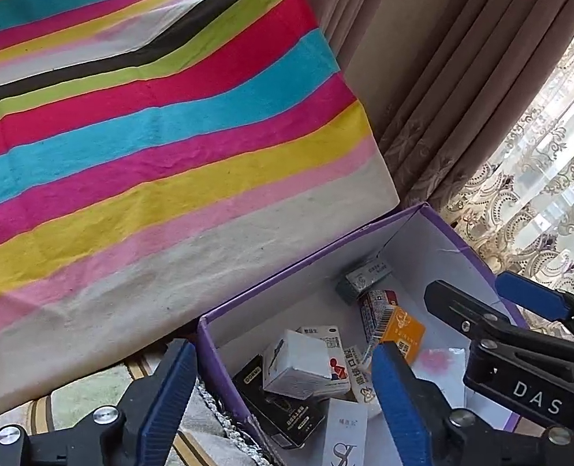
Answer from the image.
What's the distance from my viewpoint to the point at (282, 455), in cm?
27
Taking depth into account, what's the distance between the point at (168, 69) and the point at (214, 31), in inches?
3
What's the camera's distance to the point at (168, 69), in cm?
41
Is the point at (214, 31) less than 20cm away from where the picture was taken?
nope
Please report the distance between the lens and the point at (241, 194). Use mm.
311
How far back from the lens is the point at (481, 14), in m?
0.67
